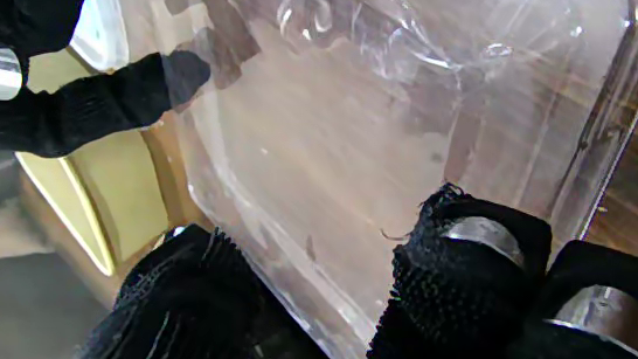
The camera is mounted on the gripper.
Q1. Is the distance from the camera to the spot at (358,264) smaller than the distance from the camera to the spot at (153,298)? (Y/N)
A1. N

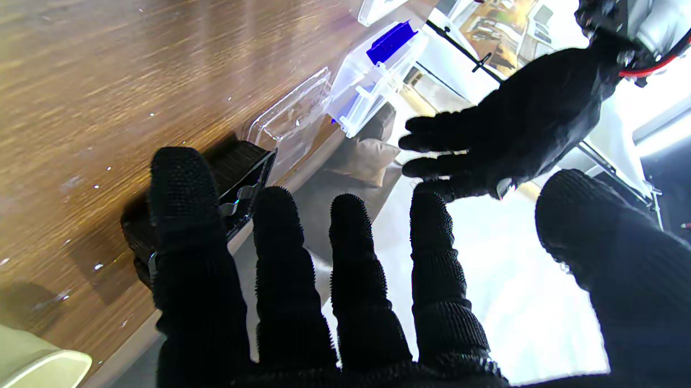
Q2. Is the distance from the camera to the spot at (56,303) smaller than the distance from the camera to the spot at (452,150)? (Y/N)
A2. Y

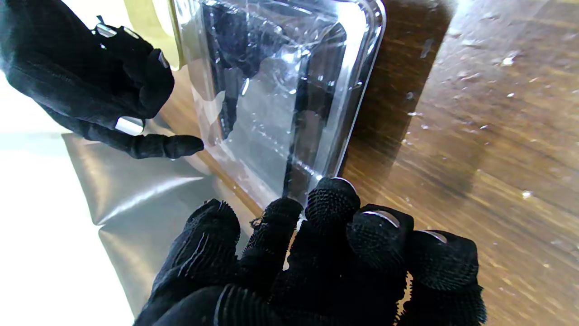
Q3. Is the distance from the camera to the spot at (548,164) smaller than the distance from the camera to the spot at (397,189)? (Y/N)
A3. Y

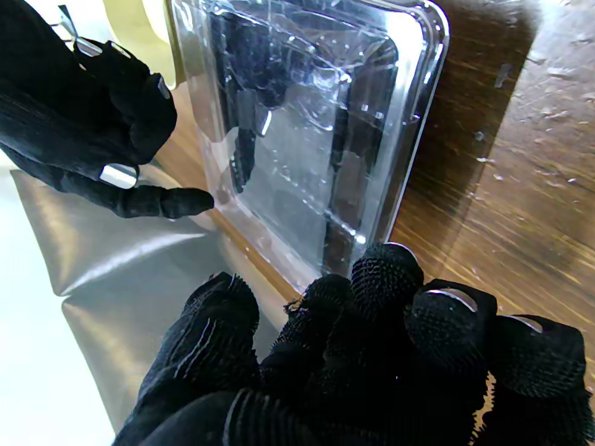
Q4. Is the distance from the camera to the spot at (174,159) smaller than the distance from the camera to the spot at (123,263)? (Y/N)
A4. N

